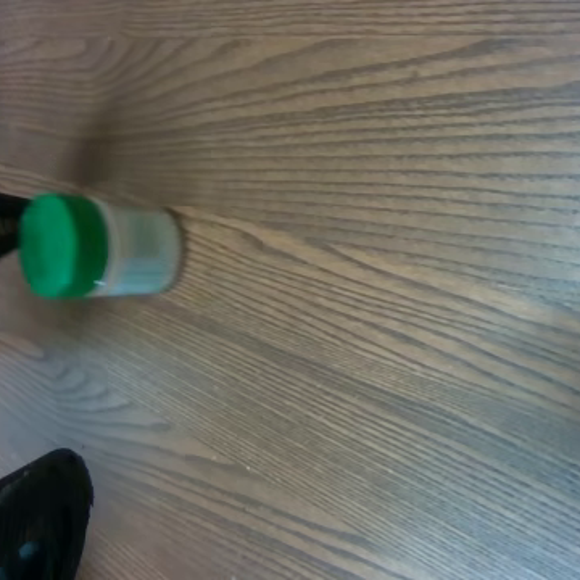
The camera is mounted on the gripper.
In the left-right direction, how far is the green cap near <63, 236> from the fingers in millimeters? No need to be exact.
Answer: 183mm to the left.
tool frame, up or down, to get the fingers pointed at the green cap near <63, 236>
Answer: Down.
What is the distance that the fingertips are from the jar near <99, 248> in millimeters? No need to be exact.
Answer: 294mm.
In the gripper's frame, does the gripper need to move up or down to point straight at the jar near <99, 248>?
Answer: Down.
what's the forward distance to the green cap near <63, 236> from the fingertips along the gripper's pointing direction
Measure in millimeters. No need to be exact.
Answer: 228mm.
